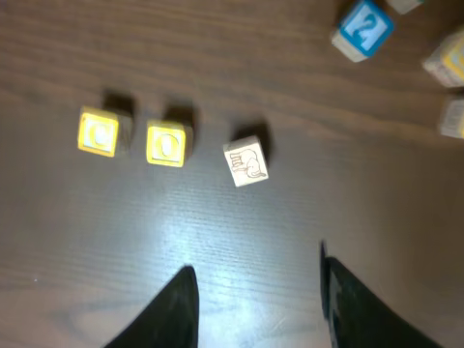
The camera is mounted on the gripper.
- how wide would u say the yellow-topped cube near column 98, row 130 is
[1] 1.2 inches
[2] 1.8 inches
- [1]
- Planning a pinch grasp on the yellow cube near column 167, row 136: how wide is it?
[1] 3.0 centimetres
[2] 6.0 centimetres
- [1]
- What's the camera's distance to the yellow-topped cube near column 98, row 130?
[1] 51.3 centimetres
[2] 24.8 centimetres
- [2]
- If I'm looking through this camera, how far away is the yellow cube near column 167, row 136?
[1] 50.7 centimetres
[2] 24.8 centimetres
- [2]
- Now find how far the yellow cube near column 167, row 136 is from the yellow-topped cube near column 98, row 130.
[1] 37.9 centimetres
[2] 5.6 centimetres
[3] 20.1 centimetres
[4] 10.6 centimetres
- [2]
